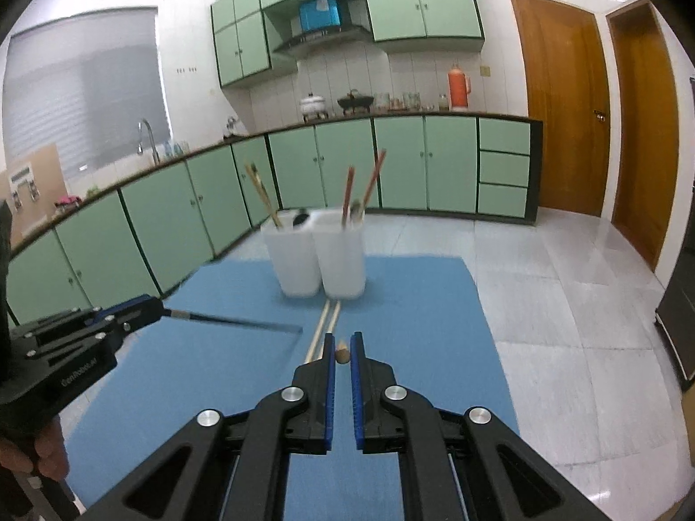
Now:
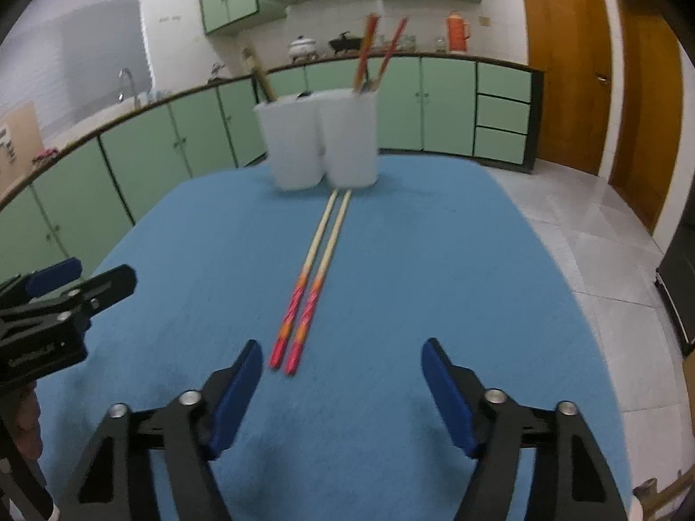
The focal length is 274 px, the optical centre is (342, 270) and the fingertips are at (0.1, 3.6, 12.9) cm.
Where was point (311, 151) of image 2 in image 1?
[309, 270]
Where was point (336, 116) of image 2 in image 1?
[327, 245]
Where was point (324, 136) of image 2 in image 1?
[318, 259]
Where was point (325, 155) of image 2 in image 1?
[320, 271]
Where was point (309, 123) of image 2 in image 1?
[305, 250]
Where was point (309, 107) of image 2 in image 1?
[304, 237]
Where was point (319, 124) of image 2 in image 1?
[314, 250]
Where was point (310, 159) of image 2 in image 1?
[308, 275]
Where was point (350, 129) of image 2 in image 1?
[338, 257]
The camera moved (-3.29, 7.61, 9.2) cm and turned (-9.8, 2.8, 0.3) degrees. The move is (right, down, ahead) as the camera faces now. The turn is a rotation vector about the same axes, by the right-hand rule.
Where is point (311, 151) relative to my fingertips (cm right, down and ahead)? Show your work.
Same point in image 1: (309, 270)
Lens distortion: too large to triangulate
Depth by eye: about 32.0 cm
Right of the camera: about -3.8 cm
Down from the camera: about -15.0 cm
From the fingertips = (right, down, depth) - fingertips = (-3.8, -15.0, 32.0) - (0.1, 3.6, 12.9) = (-3.9, -18.6, 19.1) cm
If I closed now, would that point be between the fingertips? no
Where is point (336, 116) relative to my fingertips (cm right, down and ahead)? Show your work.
Same point in image 1: (327, 245)
Lens distortion: too large to triangulate
Depth by eye: about 27.4 cm
Right of the camera: about -0.6 cm
Down from the camera: about -17.5 cm
From the fingertips = (right, down, depth) - fingertips = (-0.6, -17.5, 27.4) - (0.1, 3.6, 12.9) = (-0.7, -21.1, 14.5) cm
If I closed now, would that point be between the fingertips? no
